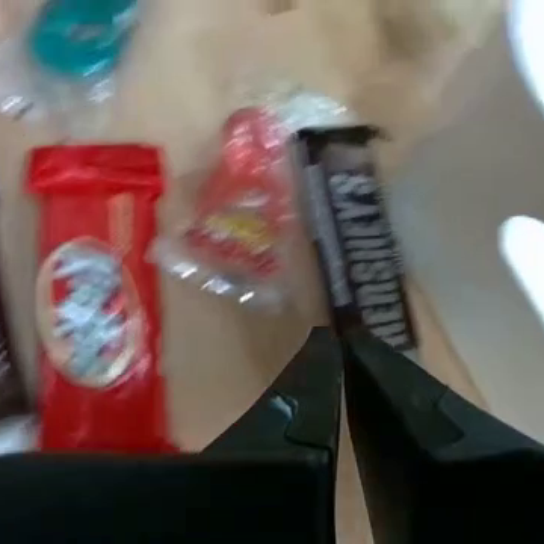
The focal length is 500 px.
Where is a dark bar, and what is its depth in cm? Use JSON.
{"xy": [355, 241], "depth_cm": 14.8}
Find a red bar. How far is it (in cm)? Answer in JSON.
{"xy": [95, 302], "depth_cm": 12.6}
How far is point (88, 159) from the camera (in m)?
0.134
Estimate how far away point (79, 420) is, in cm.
12.0
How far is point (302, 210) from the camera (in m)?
0.155
